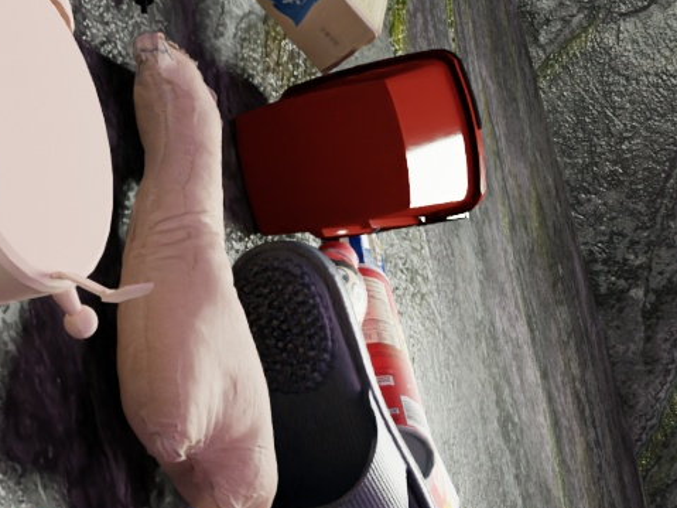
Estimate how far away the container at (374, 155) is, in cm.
91.7
